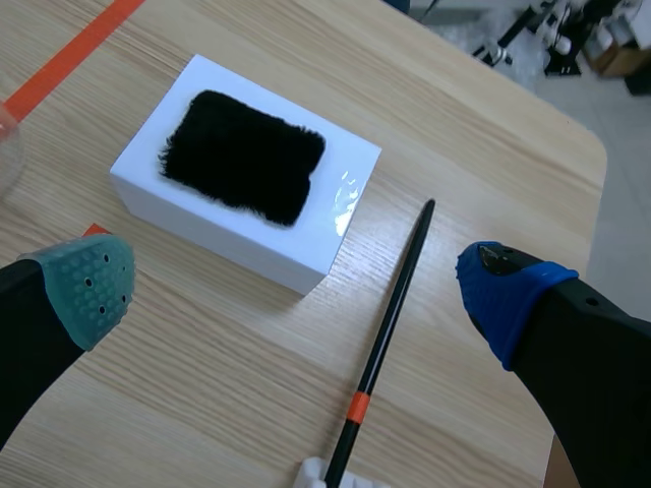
Input: depth check: the spot at pixel (570, 446) vs the spot at pixel (126, 127), which is farther
Output: Looks like the spot at pixel (126, 127).
Input: Let me know the depth of the spot at pixel (270, 278).
Output: 32cm or so.
Input: please estimate depth for the spot at pixel (330, 25)
Output: About 43cm from the camera.
Input: What's the depth of the spot at pixel (579, 35) in this frame?
Output: Roughly 144cm.
Input: Between the spot at pixel (594, 107) and the spot at pixel (314, 334), which is at greater depth?
Output: That would be the spot at pixel (594, 107).
Input: Give the 3D distance separating the spot at pixel (570, 446) and the spot at pixel (579, 35).
Output: Best guess: 180cm.
